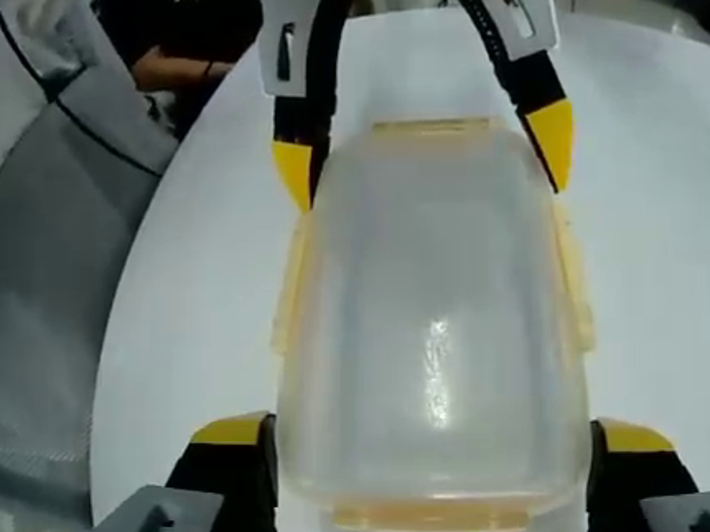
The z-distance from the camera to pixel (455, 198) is 15 centimeters.
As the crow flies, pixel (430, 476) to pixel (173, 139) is 45 centimeters.
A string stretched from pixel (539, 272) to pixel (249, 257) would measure 20 centimeters.
